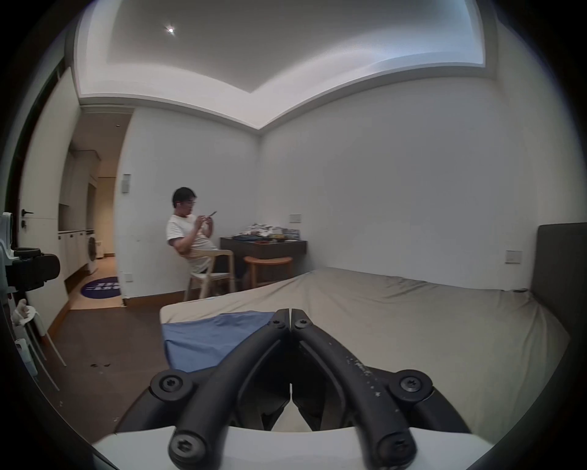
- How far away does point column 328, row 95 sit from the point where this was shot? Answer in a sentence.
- It's 1.5 meters away.
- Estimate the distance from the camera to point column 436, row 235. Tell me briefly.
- Close to 1.0 meters.
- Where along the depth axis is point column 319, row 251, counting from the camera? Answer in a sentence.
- It's roughly 1.8 meters from the lens.
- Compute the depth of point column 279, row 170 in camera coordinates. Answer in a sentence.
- It's 2.2 meters away.
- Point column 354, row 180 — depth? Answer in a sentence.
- The camera is 1.5 meters from point column 354, row 180.
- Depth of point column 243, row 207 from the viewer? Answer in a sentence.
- Point column 243, row 207 sits about 2.4 meters away.
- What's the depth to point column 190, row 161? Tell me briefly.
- 1.8 meters from the camera.
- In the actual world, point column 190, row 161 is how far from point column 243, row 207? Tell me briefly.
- Roughly 1.0 meters in a straight line.
